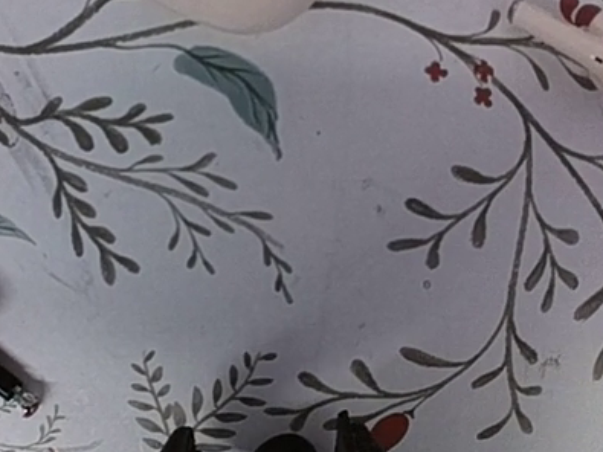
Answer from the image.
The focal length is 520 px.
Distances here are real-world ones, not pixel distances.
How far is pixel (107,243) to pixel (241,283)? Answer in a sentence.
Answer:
They're about 2.8 centimeters apart.
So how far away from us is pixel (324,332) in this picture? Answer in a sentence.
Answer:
That's 10.2 centimeters.
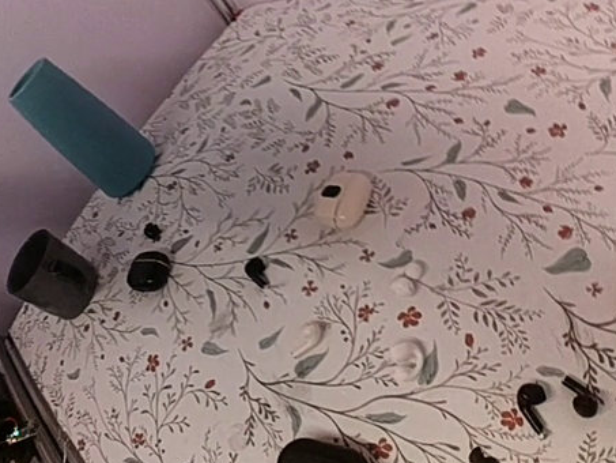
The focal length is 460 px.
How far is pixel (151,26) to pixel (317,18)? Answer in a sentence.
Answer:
They're about 31.5 centimeters apart.
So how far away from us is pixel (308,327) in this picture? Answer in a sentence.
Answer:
That's 34.8 centimeters.
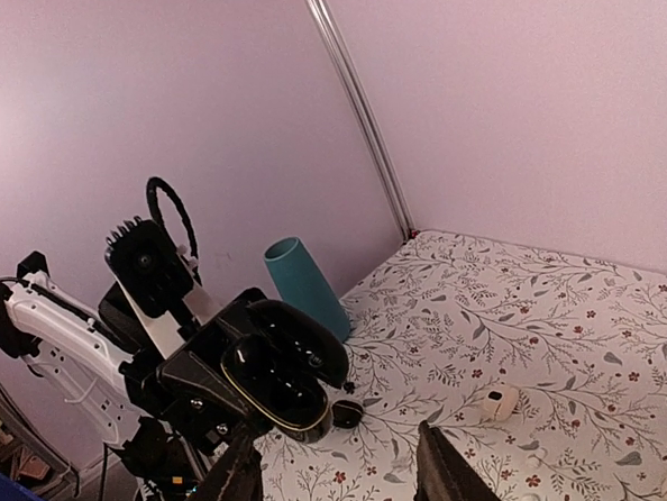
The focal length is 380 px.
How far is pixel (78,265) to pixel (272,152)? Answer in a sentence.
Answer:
They're about 45.6 centimeters apart.
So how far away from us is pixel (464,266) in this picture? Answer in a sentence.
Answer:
That's 76.9 centimeters.
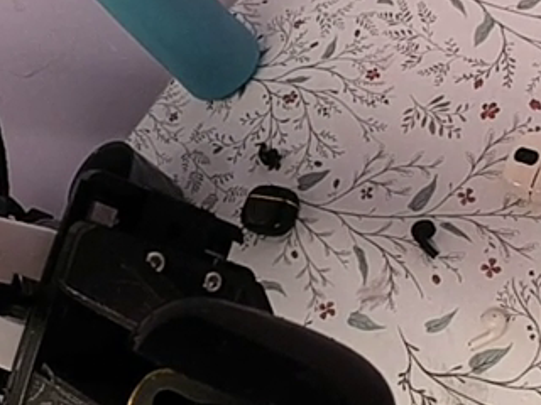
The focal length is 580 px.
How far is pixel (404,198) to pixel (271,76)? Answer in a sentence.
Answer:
They're about 22.8 centimeters apart.
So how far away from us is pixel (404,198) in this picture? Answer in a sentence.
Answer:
That's 45.6 centimeters.
